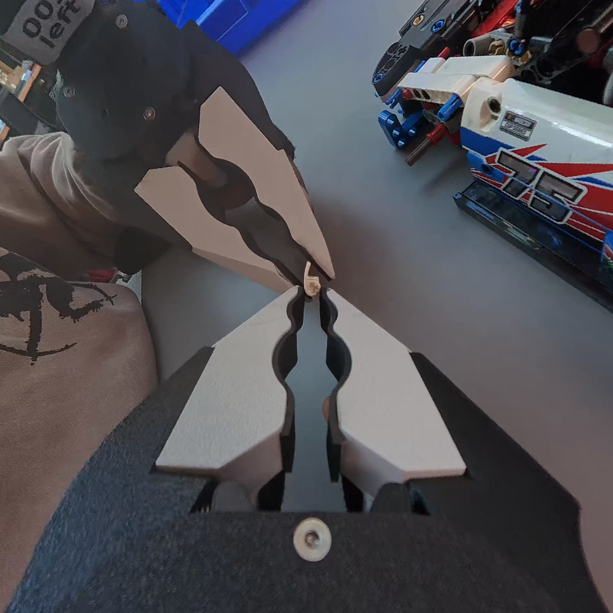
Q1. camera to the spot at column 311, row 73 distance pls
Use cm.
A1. roughly 28.6 cm

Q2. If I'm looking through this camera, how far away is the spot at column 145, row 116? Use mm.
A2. roughly 154 mm

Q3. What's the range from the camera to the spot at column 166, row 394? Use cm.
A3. roughly 8.0 cm

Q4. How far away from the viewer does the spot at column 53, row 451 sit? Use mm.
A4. roughly 202 mm

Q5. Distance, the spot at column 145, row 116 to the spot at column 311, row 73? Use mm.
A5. roughly 192 mm

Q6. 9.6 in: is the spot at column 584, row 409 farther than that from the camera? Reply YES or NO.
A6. NO

